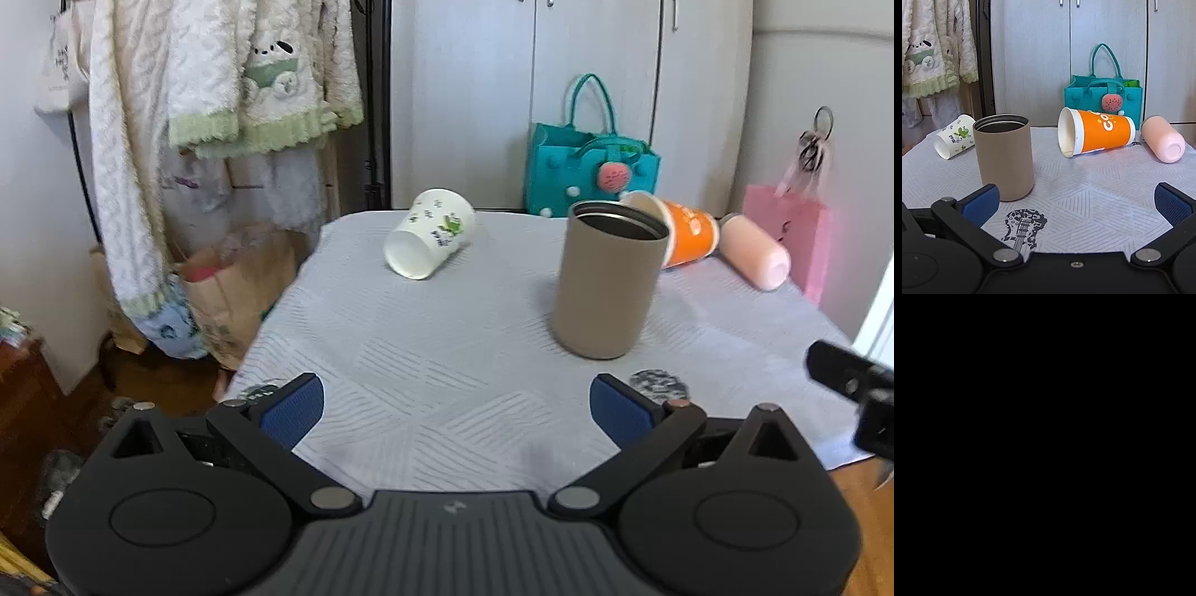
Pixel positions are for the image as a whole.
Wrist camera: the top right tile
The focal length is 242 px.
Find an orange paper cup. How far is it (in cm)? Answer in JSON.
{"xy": [1096, 130], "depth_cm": 41.4}
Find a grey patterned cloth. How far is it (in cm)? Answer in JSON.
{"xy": [1105, 190], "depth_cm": 33.1}
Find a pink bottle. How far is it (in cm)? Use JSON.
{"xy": [1164, 142], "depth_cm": 39.3}
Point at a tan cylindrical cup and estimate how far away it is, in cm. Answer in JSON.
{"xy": [1004, 156], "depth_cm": 27.6}
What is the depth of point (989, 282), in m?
0.04
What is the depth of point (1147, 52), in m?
1.02
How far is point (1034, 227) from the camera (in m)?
0.26
